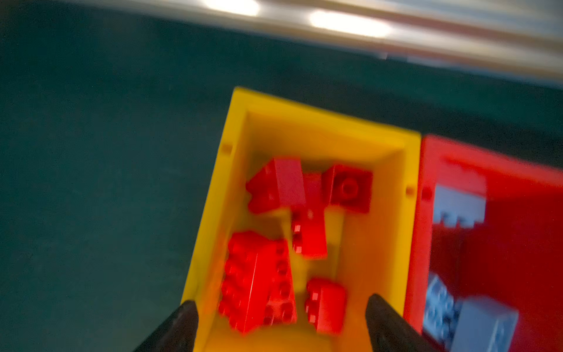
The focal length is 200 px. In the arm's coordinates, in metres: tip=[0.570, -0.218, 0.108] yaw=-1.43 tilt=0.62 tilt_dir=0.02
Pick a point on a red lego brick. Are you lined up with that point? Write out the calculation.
Red lego brick: pixel (325, 303)
Spot straight below the gripper: (270, 277)
Gap right in the picture ≈ 0.044 m
Gap up in the picture ≈ -0.023 m
Picture right, in the arm's axes = (cos(yaw), sin(yaw)) = (cos(-1.43), sin(-1.43)) = (0.140, -0.990)
Picture up, in the arm's axes = (-sin(yaw), cos(yaw)) = (0.990, 0.140)
Move = gap right · picture right + gap up · picture up = 0.044 · (0.140, -0.990) + (-0.023) · (0.990, 0.140) = (-0.017, -0.047) m
Goal = tip + move = (0.570, -0.218) + (-0.017, -0.047) = (0.553, -0.265) m
Length of the move = √((-0.017)² + (-0.047)²) = 0.050 m
Lined up (within 0.02 m)? 0.050 ≥ 0.02, so no
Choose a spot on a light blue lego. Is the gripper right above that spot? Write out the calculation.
Light blue lego: pixel (458, 207)
Spot straight below the gripper: (270, 277)
Gap right in the picture ≈ 0.159 m
Gap up in the picture ≈ 0.046 m
Picture right, in the arm's axes = (cos(yaw), sin(yaw)) = (cos(-1.43), sin(-1.43)) = (0.140, -0.990)
Picture up, in the arm's axes = (-sin(yaw), cos(yaw)) = (0.990, 0.140)
Move = gap right · picture right + gap up · picture up = 0.159 · (0.140, -0.990) + 0.046 · (0.990, 0.140) = (0.068, -0.151) m
Goal = tip + move = (0.570, -0.218) + (0.068, -0.151) = (0.638, -0.369) m
Length of the move = √(0.068² + (-0.151)²) = 0.166 m
Lined up (within 0.02 m)? 0.166 ≥ 0.02, so no
